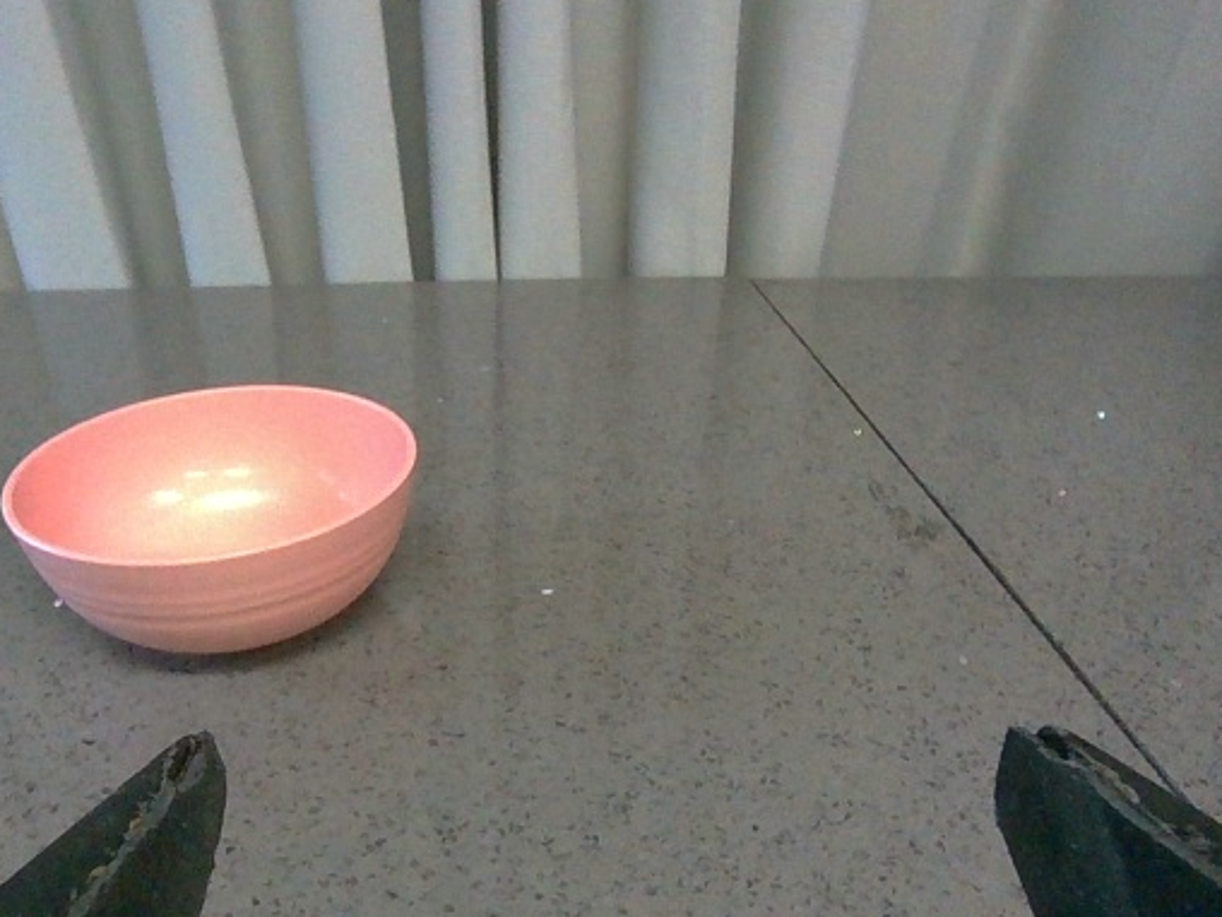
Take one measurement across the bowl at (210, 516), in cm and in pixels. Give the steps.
Real size ≈ 11.5 cm
Edge pixels: (19, 544), (406, 499)
Size in the image = √((406 − 19)² + (544 − 499)²) = 390 px
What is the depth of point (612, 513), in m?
0.40
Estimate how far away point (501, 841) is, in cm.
24.9
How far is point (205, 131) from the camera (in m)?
0.67
